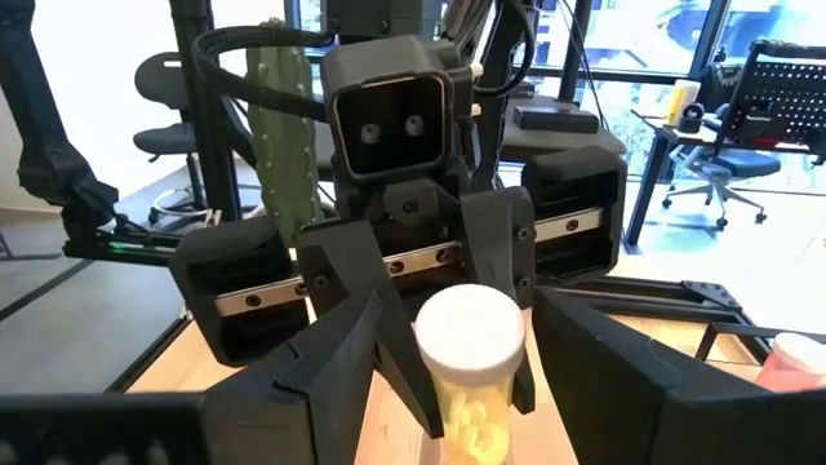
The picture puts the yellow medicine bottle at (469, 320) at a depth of ten centimetres.
